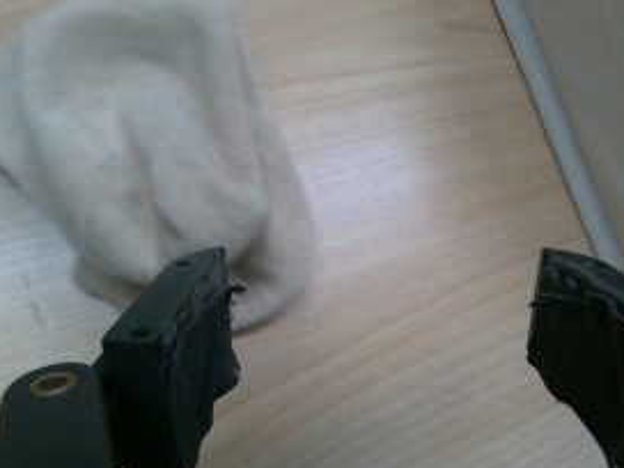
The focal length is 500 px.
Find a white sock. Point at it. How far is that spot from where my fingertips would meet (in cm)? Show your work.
Where the fingertips would meet: pixel (377, 284), depth ≈ 11.2 cm
White sock: pixel (138, 173), depth ≈ 12.5 cm
Forward = object depth - fingertip depth = 12.5 - 11.2 = 1.3 cm
Right of the fingertips ≈ -5.9 cm
Down from the fingertips ≈ -2.8 cm
Distance = sqrt(forward^2 + right^2 + down^2) = sqrt(1.3^2 + (-5.9)^2 + (-2.8)^2) = 6.7 cm
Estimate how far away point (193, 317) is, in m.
0.081
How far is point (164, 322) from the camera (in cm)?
7.4
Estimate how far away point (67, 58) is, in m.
0.129
